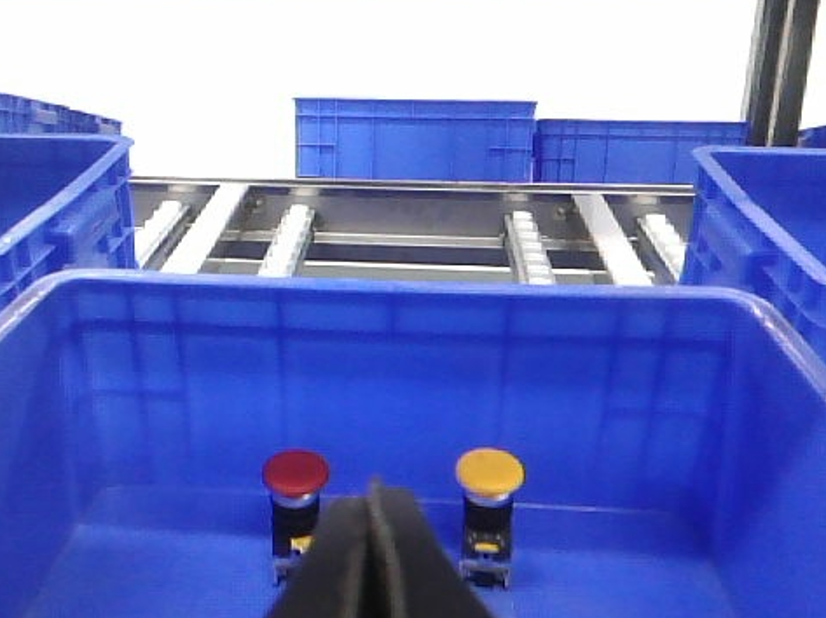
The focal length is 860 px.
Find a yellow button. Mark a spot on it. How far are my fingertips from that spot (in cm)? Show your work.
Where the fingertips would meet: at (374, 559), depth: about 11.7 cm
Yellow button: at (488, 473), depth: about 48.4 cm
Forward = object depth - fingertip depth = 48.4 - 11.7 = 36.7 cm
Right of the fingertips: about 7.3 cm
Down from the fingertips: about 5.3 cm
Total distance = sqrt(forward^2 + right^2 + down^2) = sqrt(36.7^2 + 7.3^2 + 5.3^2) = 37.8 cm
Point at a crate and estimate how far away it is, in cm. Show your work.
Position in the image: (348, 138)
Opposite edges: (297, 138), (531, 141)
Size in the image = sqrt((531 - 297)^2 + (141 - 138)^2) = 234 px
True size: about 41.1 cm
Depth = focal length * true size / size in the image = 860 * 41.1 / 234 = 151.1 cm
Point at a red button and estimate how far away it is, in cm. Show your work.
Position in the image: (294, 473)
Opposite edges: (262, 473), (329, 473)
Size in the image = 329 - 262 = 67 px
True size: about 3.8 cm
Depth = focal length * true size / size in the image = 860 * 3.8 / 67 = 48.8 cm
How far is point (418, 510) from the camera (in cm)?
10.7
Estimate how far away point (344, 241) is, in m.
1.194
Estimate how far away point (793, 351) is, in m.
0.441
